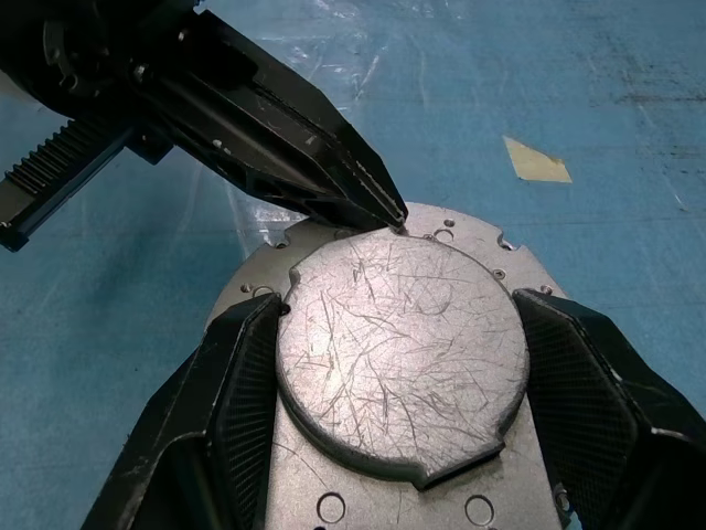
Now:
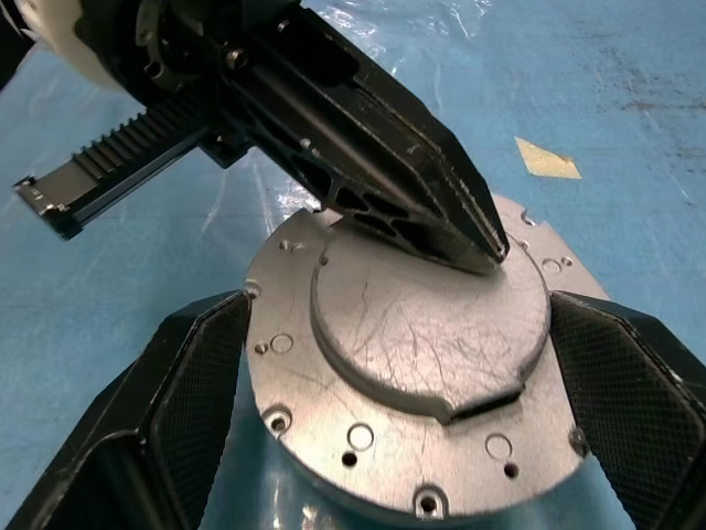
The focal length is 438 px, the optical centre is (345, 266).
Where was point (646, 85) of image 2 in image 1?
[642, 75]
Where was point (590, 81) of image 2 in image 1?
[583, 70]
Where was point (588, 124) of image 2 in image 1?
[580, 120]
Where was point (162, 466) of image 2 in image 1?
on the gripper
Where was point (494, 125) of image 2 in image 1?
[482, 122]
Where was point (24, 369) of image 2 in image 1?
out of view
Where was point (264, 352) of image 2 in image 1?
moved
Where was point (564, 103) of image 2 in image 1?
[555, 96]
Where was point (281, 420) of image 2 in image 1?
moved
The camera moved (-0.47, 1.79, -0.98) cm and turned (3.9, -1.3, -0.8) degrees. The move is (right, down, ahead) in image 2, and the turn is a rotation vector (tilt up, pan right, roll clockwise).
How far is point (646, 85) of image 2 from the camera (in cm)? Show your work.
Same point in image 1: (642, 75)
Lens distortion: small
Corrected for the turn = (642, 75) rotated by (-3.9, 1.3, 0.8) degrees = (651, 111)
Disparity in y = 111 - 85 = 26 px
Pixels from centre = 111 - 266 = -155 px
Depth = (focal length * move down - pixels from centre * move ahead) / disparity = (438 * 1.79 - (-155) * (-0.98)) / 26 = (784.02 - 151.9) / 26 = 632.12 / 26 = 24.3 cm
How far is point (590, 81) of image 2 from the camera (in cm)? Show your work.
Same point in image 1: (583, 70)
Lens distortion: small
Corrected for the turn = (583, 70) rotated by (-3.9, 1.3, 0.8) degrees = (592, 106)
Disparity in y = 106 - 81 = 25 px
Pixels from centre = 106 - 266 = -160 px
Depth = (focal length * move down - pixels from centre * move ahead) / disparity = (438 * 1.79 - (-160) * (-0.98)) / 25 = (784.02 - 156.8) / 25 = 627.22 / 25 = 25.1 cm
